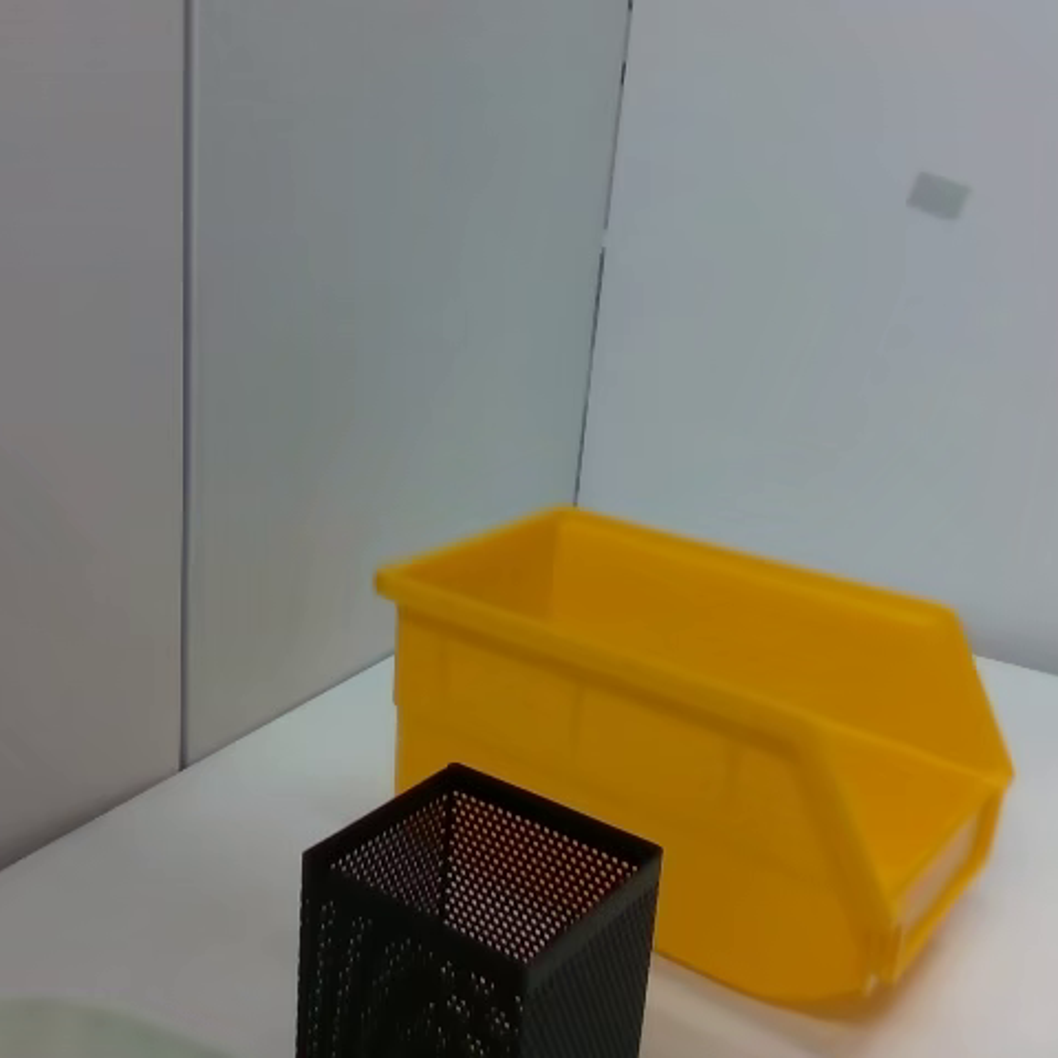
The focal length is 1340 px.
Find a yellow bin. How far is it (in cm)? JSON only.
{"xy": [699, 739], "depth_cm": 46.4}
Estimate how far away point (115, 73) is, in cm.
49.6
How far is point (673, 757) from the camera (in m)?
0.474
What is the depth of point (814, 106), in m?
0.805
